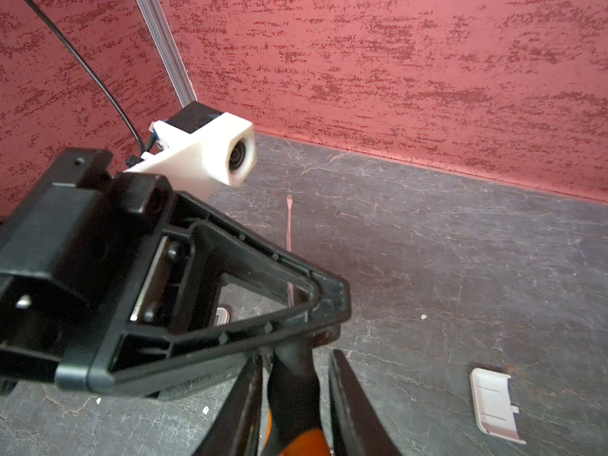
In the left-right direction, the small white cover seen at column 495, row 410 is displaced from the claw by 21.0 centimeters right.
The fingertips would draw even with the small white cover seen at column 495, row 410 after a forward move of 8.8 centimeters.
